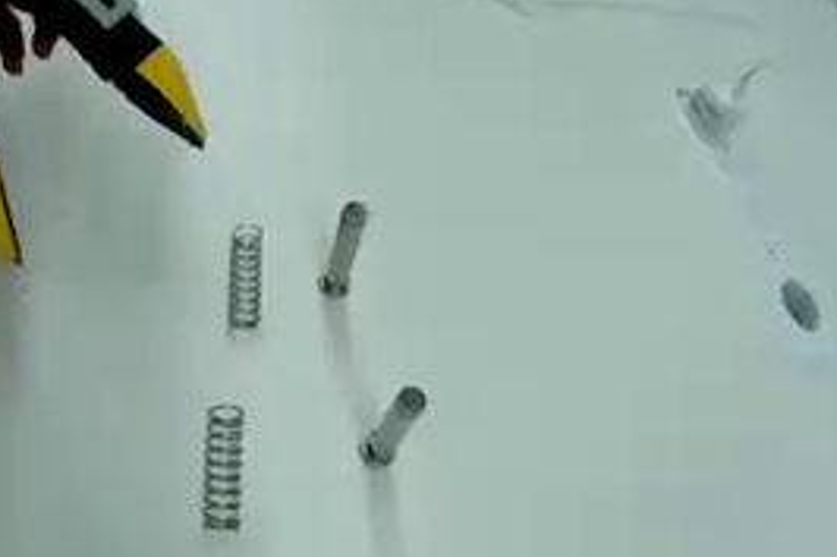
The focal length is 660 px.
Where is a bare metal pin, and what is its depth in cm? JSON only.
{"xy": [353, 218], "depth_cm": 28.5}
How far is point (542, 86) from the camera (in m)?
0.458
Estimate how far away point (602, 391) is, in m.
0.331
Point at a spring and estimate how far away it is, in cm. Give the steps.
Position in the image: (228, 416)
Edge pixels: (223, 404), (223, 530)
Apparent size = 530 - 404 = 126 px
Physical size ≈ 5.5 cm
Distance from the camera = focal length · physical size / apparent size = 660 · 5.5 / 126 = 28.8 cm
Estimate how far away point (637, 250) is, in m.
0.388
